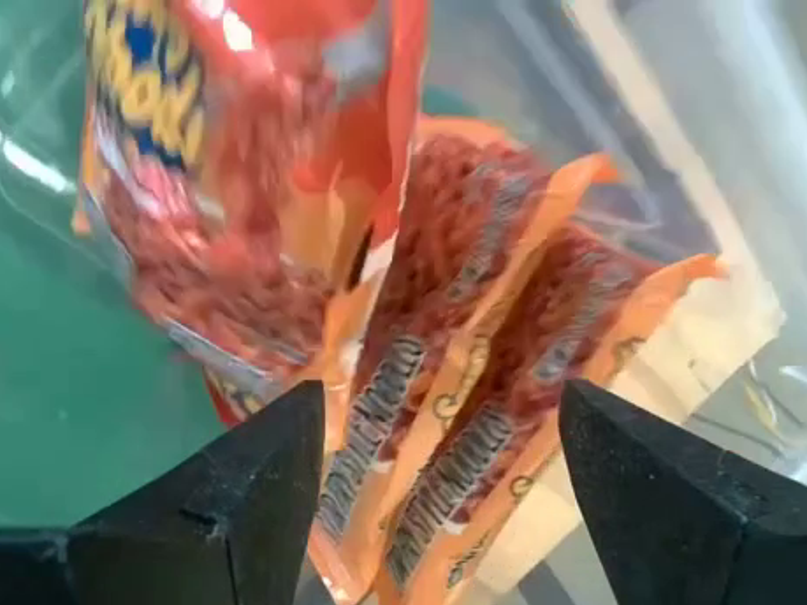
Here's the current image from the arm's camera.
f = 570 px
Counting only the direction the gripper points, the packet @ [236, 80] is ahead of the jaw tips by 1.4 inches.
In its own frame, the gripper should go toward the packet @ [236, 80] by 1.8 inches to the left and 2.4 inches up.
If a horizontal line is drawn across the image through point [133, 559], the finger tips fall above it.
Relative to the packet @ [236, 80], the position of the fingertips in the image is lower.
